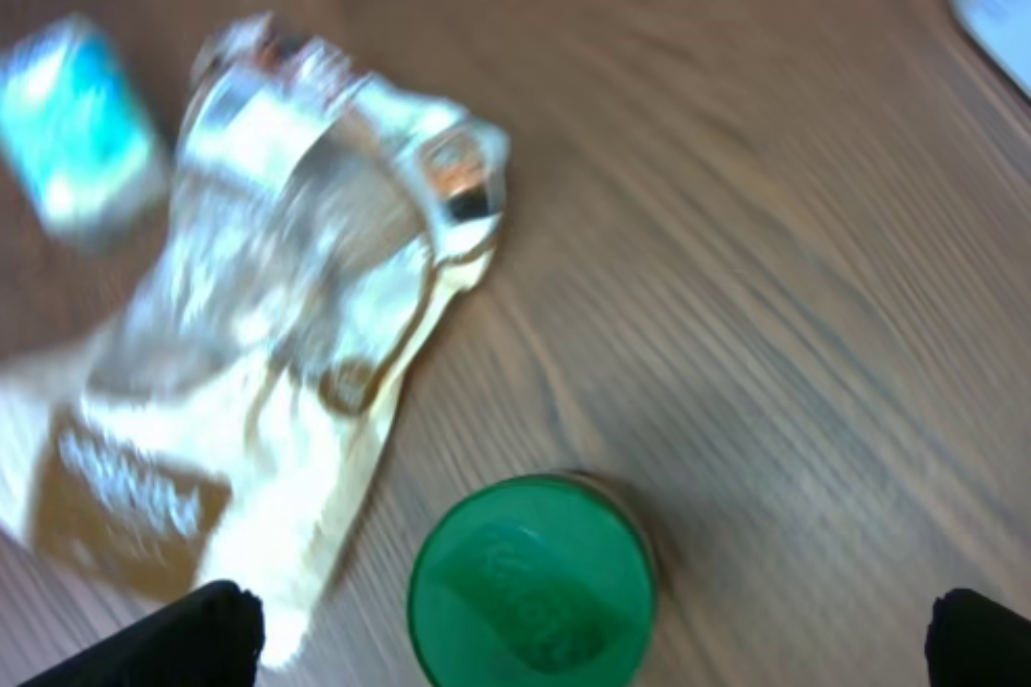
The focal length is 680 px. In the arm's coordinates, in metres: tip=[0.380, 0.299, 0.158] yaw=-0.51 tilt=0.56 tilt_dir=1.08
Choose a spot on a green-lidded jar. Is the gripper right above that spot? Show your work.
Green-lidded jar: pixel (533, 581)
Spot straight below the gripper: (613, 549)
Gap right in the picture: about -0.021 m
Gap up in the picture: about -0.008 m
Picture right, in the arm's axes = (cos(yaw), sin(yaw)) = (cos(-0.51), sin(-0.51)) = (0.873, -0.488)
Picture up, in the arm's axes = (-sin(yaw), cos(yaw)) = (0.488, 0.873)
Move = gap right * picture right + gap up * picture up = -0.021 * (0.873, -0.488) + (-0.008) * (0.488, 0.873) = (-0.022, 0.003) m
Goal = tip + move = (0.380, 0.299) + (-0.022, 0.003) = (0.358, 0.302) m
Distance to move = sqrt((-0.022)^2 + 0.003^2) = 0.022 m
Lined up (within 0.02 m)? 0.022 >= 0.02, so no
